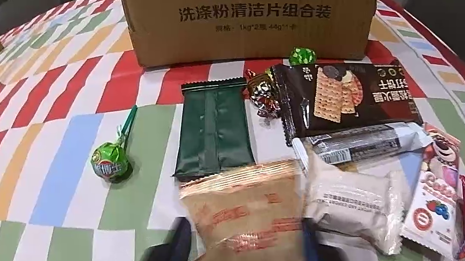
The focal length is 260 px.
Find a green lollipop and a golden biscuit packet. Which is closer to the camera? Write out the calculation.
Green lollipop: at (110, 162), depth ≈ 15.4 cm
Golden biscuit packet: at (247, 209), depth ≈ 11.0 cm
Depths: 11.0 < 15.4
Closer to the camera: golden biscuit packet
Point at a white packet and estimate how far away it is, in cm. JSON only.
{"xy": [354, 204], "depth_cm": 12.4}
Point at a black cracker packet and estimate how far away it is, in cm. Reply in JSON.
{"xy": [345, 98], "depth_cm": 18.0}
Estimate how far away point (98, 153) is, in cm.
15.4
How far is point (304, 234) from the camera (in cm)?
10.2
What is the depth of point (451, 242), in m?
0.11
